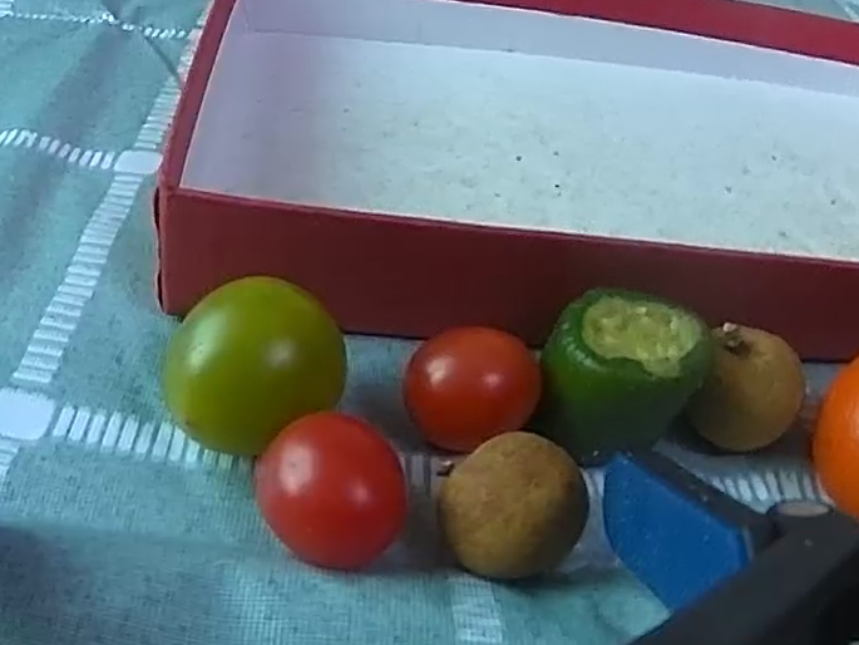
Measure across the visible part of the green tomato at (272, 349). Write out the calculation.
Actual span ≈ 3.5 cm
Endpoints: (170, 414), (329, 314)
Span in the image = √((329 - 170)² + (414 - 314)²) = 188 px
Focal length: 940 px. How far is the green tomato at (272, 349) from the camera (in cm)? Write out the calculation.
Distance = focal length · actual span / span in the image = 940 · 3.5 / 188 = 17.5 cm
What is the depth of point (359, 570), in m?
0.154
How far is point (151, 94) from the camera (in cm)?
31.2
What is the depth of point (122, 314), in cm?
21.4
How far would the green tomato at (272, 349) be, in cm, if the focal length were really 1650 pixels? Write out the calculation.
Distance = focal length · actual span / span in the image = 1650 · 3.5 / 188 = 30.7 cm
